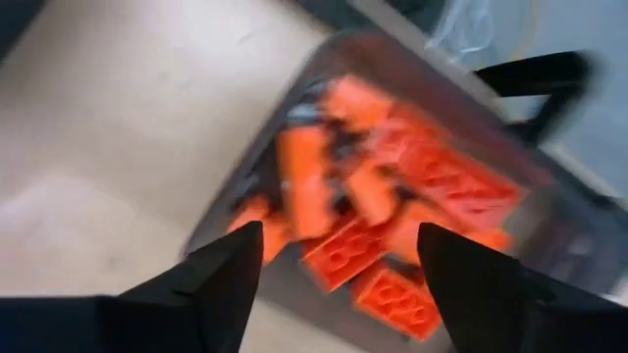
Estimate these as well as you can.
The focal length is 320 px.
Report the depth value at the surface at (528, 25).
Measured from the camera, the surface at (528, 25) is 23.2 cm away.
I want to know how far the surface at (467, 180) is from the camera.
The camera's distance to the surface at (467, 180) comes out to 19.1 cm.
How far off is the surface at (173, 66) from whoever took this picture?
From the viewpoint of this photo, the surface at (173, 66) is 18.9 cm away.
Next: the surface at (130, 266) or the surface at (27, 59), which is closer to the camera?
Checking the surface at (130, 266) against the surface at (27, 59), the one with less depth is the surface at (27, 59).
Estimate the real-world distance between the surface at (141, 120) and the surface at (467, 180).
Taking depth into account, the surface at (141, 120) and the surface at (467, 180) are 20.2 cm apart.
distance the surface at (528, 25) and the surface at (130, 266)
Between the surface at (528, 25) and the surface at (130, 266), the distance is 33.2 cm.
distance camera the surface at (424, 126)
The camera's distance to the surface at (424, 126) comes out to 19.5 cm.
